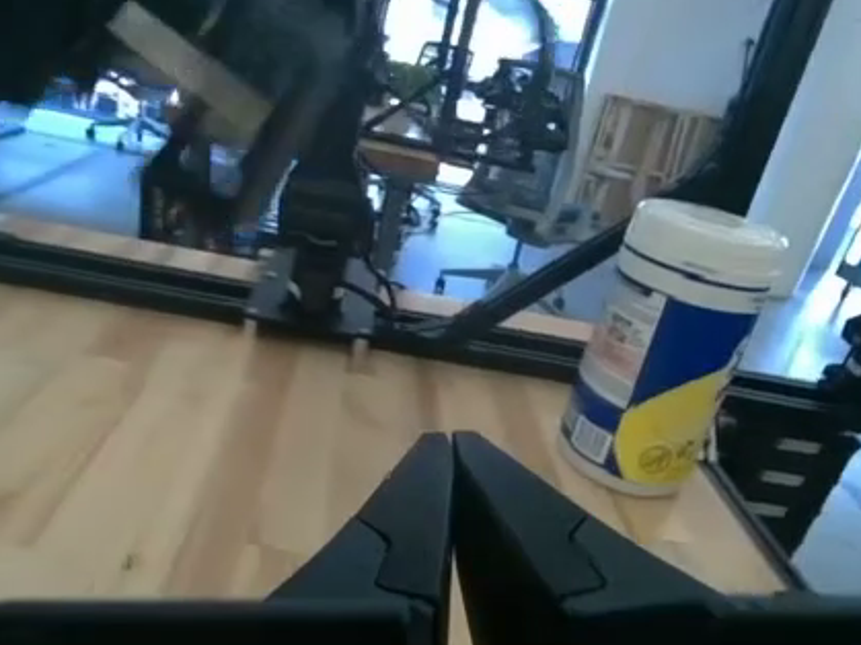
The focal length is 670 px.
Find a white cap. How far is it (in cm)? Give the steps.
Location: (689, 237)
Endpoints: (633, 218), (780, 265)
Apparent size = √((780 - 633)² + (265 - 218)²) = 154 px
Actual size ≈ 10.2 cm
Depth = focal length × actual size / apparent size = 670 × 10.2 / 154 = 44.4 cm
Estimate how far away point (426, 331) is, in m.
0.676
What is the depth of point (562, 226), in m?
3.000
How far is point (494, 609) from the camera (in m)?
0.080
